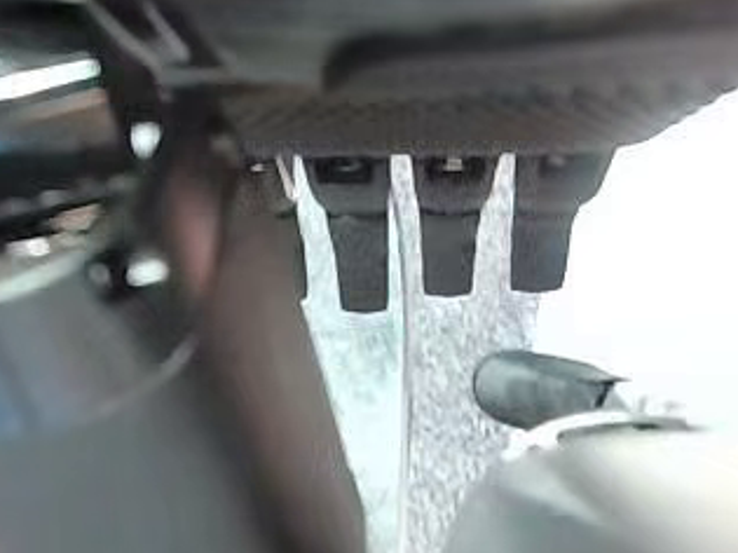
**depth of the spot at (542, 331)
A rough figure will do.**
Roughly 65 cm.

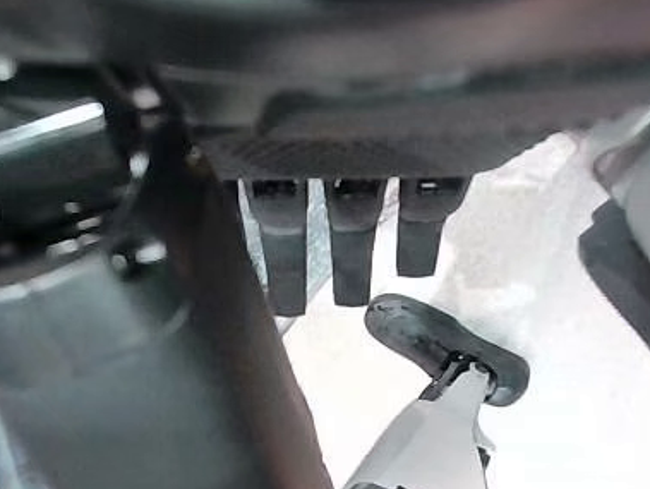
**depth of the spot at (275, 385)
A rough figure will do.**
Roughly 7 cm.

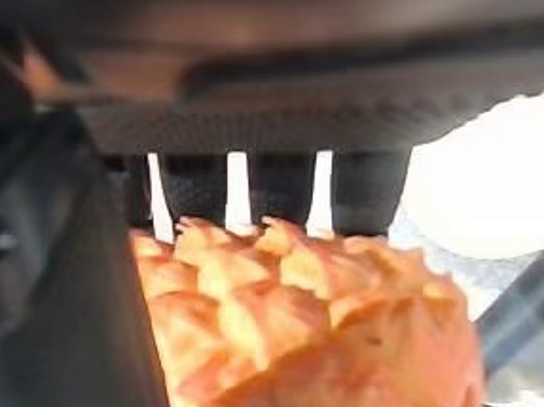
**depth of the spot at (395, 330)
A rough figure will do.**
Roughly 10 cm.

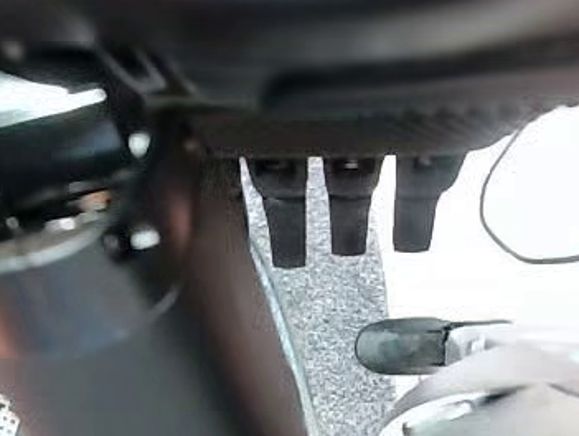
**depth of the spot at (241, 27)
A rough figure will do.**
Roughly 5 cm.

